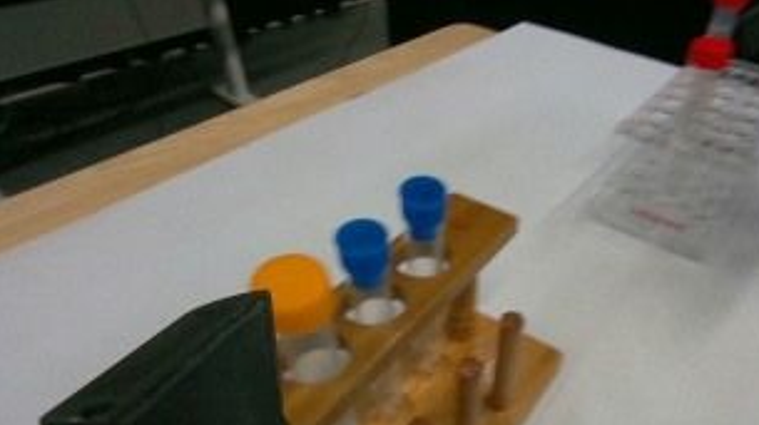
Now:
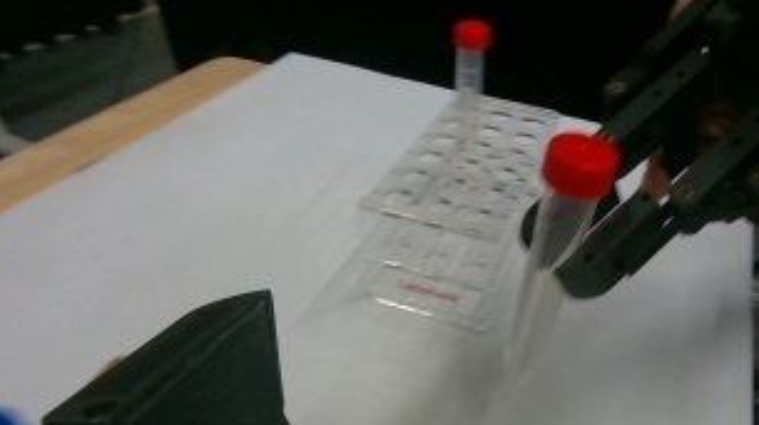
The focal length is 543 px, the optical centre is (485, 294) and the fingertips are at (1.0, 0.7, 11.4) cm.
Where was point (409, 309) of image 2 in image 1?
[634, 233]
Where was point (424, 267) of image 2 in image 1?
[656, 196]
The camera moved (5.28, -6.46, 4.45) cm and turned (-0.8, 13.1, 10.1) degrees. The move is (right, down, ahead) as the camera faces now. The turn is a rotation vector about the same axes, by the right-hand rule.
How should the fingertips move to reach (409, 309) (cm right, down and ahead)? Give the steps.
In image 1: (634, 233)
Lens distortion: small
Corrected for the turn = (634, 233) rotated by (0.8, -13.1, -10.1) degrees = (494, 214)
Disparity in y = 214 - 309 = -95 px
Pixels from centre = 214 - 294 = -80 px
Depth = (focal length * move down - pixels from centre * move ahead) / disparity = (543 * (-6.46) - (-80) * 4.45) / (-95) = (-3507.78 - (-356)) / (-95) = -3151.78 / (-95) = 33.2 cm
Right of the camera = (x - centre x) * depth / focal length = (409 - 485) * 33.2 / 543 = -4.6 cm
Down from the camera = (y - centre y) * depth / focal length = (309 - 294) * 33.2 / 543 = 0.9 cm
From the fingertips = (right, down, depth) - fingertips = (-4.6, 0.9, 33.2) - (1.0, 0.7, 11.4) = (-5.6, 0.2, 21.8) cm
Between the fingers? no
